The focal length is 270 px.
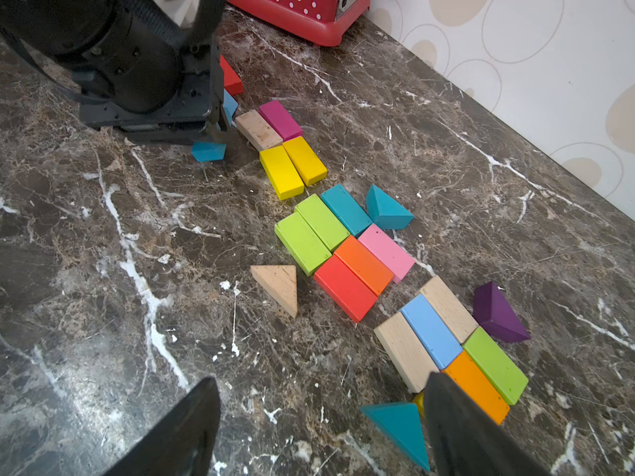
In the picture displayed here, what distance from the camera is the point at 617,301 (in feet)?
1.04

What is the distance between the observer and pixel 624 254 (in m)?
0.35

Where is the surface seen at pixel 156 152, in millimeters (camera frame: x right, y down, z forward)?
(-185, -92, 311)

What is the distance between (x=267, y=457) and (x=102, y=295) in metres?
0.19

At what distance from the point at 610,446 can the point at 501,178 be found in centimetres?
29.6

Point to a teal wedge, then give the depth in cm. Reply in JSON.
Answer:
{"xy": [398, 428], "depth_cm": 20.1}

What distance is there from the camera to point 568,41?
37.0cm

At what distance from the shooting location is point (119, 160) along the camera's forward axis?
30.0 centimetres

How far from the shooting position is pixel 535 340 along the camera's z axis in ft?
0.92

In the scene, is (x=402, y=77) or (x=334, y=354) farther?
(x=402, y=77)

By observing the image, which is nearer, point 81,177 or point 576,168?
point 81,177

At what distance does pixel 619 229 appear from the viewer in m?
0.37

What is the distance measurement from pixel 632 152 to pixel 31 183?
0.76m

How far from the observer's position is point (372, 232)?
0.29m

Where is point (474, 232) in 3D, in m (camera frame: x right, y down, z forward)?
(0.198, -0.006, 0.329)

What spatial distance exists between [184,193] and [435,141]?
0.35m

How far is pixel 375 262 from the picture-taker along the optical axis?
0.28 meters

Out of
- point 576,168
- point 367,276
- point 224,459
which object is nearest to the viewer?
point 224,459
